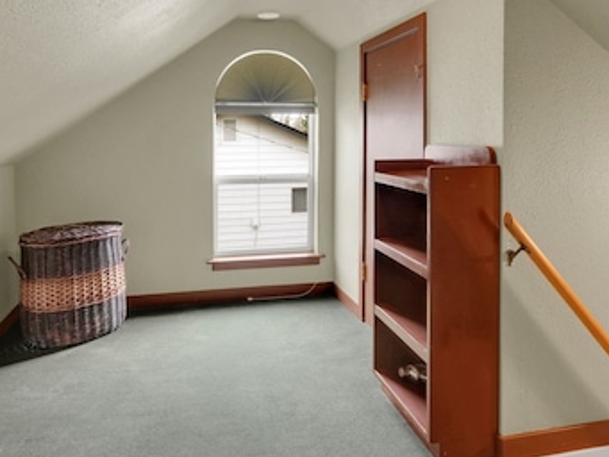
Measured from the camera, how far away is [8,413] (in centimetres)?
207

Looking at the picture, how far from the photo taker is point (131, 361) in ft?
8.49

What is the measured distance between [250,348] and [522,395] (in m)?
1.37

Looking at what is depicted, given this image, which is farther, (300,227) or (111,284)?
(300,227)

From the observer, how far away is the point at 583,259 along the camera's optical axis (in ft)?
6.24

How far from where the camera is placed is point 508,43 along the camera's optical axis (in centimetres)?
171

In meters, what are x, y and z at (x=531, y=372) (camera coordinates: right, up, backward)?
(0.80, -0.50, -1.89)

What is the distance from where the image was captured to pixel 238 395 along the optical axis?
7.42 ft

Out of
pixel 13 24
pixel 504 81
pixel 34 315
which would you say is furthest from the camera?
pixel 34 315

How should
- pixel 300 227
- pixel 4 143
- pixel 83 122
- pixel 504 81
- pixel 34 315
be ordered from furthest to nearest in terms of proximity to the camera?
pixel 300 227 > pixel 83 122 > pixel 34 315 > pixel 4 143 > pixel 504 81

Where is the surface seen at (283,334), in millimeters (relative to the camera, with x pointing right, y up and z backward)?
(-130, -602, -2976)

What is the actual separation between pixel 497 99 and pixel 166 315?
94.1 inches

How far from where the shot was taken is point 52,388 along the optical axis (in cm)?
229

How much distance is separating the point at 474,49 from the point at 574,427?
4.73 feet

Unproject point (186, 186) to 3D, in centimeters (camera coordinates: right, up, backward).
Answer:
(-80, 29, -341)

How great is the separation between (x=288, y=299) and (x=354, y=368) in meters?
1.14

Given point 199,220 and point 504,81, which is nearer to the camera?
point 504,81

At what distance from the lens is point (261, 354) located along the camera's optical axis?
8.84ft

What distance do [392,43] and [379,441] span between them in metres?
1.88

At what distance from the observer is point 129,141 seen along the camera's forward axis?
10.7ft

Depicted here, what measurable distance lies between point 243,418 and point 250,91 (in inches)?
86.6

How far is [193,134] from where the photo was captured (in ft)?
11.1

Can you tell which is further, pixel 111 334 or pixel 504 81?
pixel 111 334
